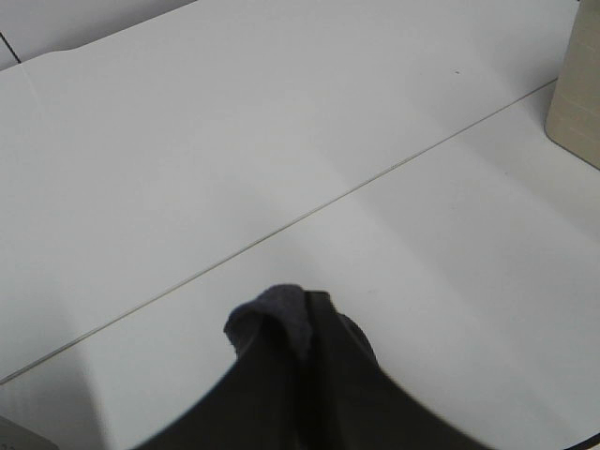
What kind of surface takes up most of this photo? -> A plain white surface with a seam
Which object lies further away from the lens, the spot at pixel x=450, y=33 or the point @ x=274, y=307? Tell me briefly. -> The spot at pixel x=450, y=33, by depth.
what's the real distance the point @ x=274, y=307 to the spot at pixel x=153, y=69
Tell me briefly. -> It's about 76.5 cm.
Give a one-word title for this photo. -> Workspace
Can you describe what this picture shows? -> A blurry dark gripper is in front of a dark, crumpled item on a pale surface, with a beige object partly visible in the top right corner.
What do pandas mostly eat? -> Bamboo
